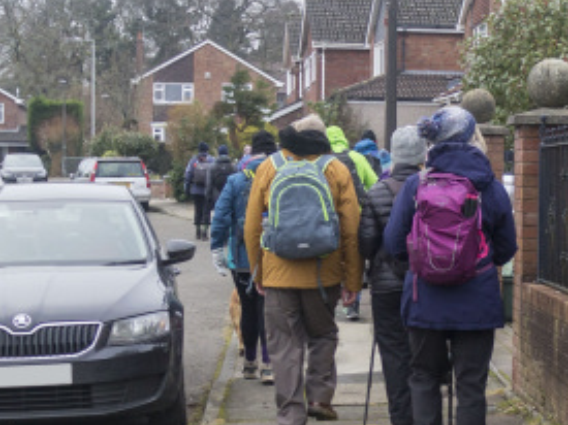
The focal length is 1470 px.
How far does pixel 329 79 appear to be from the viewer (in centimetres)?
5902

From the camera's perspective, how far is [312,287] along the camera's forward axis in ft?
26.8

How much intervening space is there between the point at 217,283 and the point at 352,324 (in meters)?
6.18

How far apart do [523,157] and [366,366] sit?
7.35 feet

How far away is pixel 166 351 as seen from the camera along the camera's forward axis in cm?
842

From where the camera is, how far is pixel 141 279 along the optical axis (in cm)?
900

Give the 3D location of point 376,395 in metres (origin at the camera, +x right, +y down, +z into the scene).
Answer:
(0.61, 1.20, 9.69)

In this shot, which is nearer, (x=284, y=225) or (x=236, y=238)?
(x=284, y=225)

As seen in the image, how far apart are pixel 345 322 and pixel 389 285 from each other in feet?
18.5

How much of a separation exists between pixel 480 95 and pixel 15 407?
726 cm

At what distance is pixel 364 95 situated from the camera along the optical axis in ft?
152

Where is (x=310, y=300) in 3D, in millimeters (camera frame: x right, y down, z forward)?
(150, 488, 8225)

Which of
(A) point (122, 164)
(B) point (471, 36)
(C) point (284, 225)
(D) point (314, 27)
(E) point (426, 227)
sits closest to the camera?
(E) point (426, 227)

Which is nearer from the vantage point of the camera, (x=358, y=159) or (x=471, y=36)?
(x=358, y=159)

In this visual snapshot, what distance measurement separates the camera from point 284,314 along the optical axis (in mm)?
8236

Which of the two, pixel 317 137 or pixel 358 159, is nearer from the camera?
pixel 317 137

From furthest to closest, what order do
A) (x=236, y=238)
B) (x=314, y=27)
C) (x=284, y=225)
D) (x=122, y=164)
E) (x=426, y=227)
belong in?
(x=314, y=27) → (x=122, y=164) → (x=236, y=238) → (x=284, y=225) → (x=426, y=227)

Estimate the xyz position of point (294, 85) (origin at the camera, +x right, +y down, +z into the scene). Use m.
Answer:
(0.51, -6.05, 70.77)

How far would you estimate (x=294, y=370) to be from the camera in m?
8.18

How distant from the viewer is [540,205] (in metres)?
9.14

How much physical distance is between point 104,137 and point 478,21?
32.9 m

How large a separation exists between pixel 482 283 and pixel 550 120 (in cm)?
253

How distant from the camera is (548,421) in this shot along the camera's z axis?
813 cm
